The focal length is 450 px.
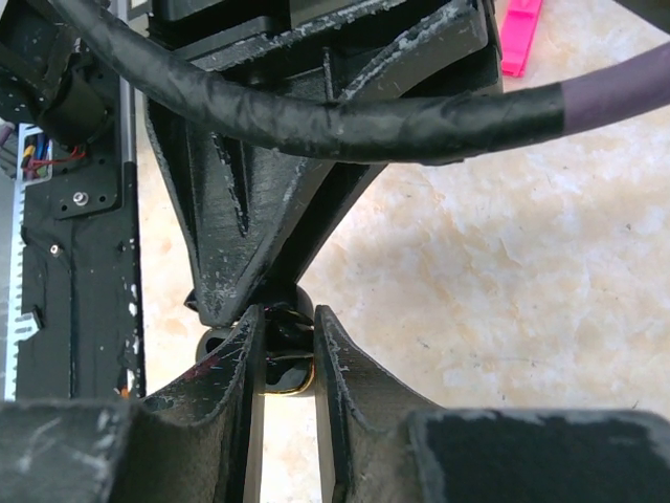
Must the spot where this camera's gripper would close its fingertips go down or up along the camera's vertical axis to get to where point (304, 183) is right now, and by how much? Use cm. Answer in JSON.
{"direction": "up", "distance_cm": 4.1}

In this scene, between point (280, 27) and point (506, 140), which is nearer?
point (506, 140)

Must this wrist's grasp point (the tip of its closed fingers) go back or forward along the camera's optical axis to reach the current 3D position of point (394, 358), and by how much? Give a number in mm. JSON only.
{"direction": "forward", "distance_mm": 201}

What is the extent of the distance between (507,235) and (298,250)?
0.250 m

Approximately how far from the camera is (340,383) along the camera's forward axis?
86 mm

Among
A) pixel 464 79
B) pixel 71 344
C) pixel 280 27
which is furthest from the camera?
pixel 71 344

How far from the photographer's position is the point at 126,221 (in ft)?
1.343

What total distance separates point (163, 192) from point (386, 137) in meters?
0.386

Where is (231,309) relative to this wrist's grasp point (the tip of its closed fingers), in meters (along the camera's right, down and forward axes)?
(-0.020, -0.002, -0.001)

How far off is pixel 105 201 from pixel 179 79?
38.4 cm

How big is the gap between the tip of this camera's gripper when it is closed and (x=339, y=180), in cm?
5.0

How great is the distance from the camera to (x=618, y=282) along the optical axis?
344 mm

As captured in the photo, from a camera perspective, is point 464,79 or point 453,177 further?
point 453,177

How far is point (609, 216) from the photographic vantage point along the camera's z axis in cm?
35.9

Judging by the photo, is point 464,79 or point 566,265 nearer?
point 464,79

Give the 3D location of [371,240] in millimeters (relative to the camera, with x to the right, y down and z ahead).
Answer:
(29, -9, 377)

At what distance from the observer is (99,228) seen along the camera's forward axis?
410mm

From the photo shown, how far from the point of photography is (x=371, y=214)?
383 millimetres

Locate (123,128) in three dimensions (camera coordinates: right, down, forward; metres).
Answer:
(-0.212, -0.123, 0.438)

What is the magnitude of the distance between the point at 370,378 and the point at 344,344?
0.071ft

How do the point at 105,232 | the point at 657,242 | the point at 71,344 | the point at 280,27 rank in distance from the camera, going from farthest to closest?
the point at 105,232 > the point at 71,344 > the point at 657,242 > the point at 280,27

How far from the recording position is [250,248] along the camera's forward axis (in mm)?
142

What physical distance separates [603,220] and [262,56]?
1.080ft

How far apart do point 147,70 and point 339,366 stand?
0.219 ft

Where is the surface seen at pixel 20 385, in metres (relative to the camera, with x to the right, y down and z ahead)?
(-0.275, 0.117, 0.374)

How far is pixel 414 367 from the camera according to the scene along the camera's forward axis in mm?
345

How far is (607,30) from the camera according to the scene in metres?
0.401
